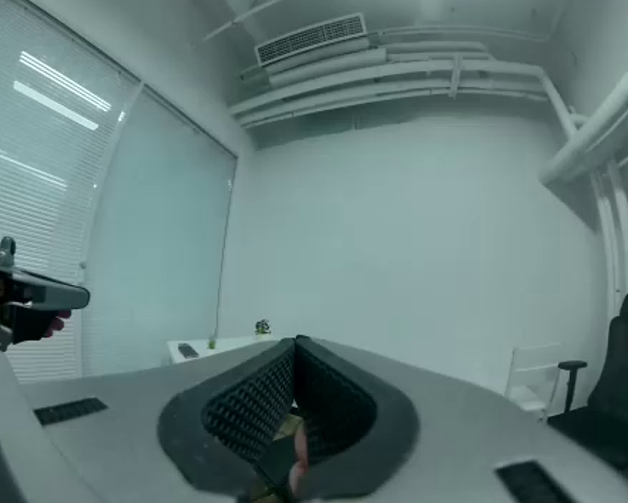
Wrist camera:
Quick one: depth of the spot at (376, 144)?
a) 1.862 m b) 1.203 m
a
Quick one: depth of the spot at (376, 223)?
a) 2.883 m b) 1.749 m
b
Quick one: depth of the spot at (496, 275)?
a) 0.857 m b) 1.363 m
b
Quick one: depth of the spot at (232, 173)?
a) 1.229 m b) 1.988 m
b
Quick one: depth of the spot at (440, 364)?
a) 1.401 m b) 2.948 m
a
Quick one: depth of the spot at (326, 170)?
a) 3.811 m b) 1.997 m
b
